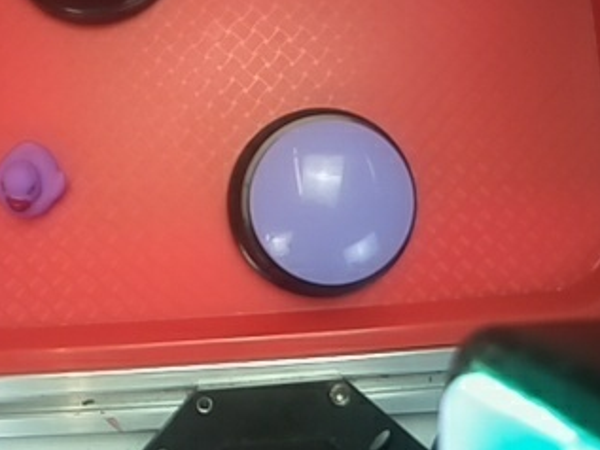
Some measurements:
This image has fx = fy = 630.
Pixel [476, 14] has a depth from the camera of 30.5 cm.
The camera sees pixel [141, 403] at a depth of 27.6 cm.
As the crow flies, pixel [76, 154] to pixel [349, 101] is 12.9 cm.
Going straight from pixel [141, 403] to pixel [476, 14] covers 24.1 cm.
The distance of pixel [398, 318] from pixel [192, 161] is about 11.8 cm.
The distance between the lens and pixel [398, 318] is 29.0 cm.
